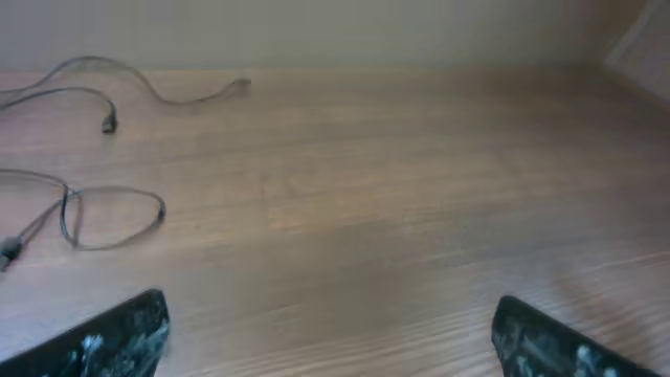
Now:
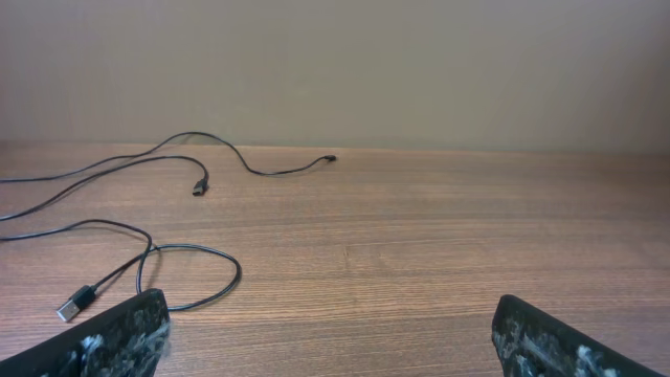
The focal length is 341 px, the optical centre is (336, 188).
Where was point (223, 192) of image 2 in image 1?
[134, 127]
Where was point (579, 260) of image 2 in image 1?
[454, 170]
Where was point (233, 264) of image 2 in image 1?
[156, 201]
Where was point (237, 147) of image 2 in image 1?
[141, 71]
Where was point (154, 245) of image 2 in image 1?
[71, 190]
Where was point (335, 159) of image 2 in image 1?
[249, 83]
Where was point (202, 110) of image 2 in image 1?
[93, 32]
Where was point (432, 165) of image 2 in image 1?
[344, 85]
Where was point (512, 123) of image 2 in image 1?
[420, 38]
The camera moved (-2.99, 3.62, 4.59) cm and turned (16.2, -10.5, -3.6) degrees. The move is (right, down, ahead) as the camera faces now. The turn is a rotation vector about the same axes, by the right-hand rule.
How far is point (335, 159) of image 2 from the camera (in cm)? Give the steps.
Match in image 1: (249, 83)
Lens distortion: small
Corrected for the turn = (249, 83) rotated by (-16.2, 10.5, 3.6) degrees = (319, 181)
Disparity in y = 181 - 159 = 22 px
Pixels from centre = 181 - 188 = -7 px
Depth = (focal length × move down - pixels from centre × move ahead) / disparity = (341 × 3.62 - (-7) × 4.59) / 22 = (1234.42 - (-32.13)) / 22 = 1266.55 / 22 = 57.6 cm
